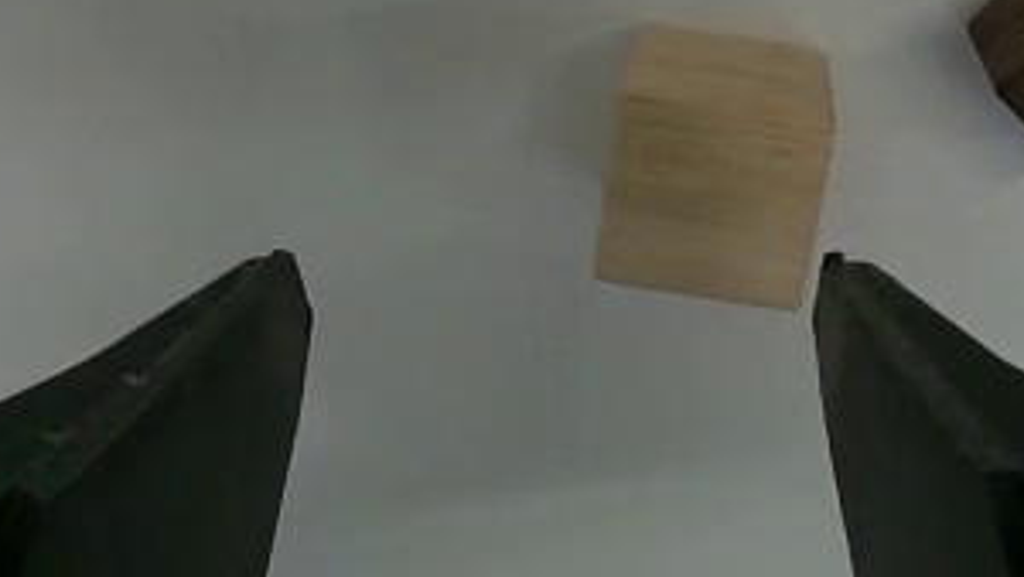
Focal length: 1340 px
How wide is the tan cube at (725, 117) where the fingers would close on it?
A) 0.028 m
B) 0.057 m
A
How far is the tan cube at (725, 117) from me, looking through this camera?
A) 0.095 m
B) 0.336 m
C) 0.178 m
C
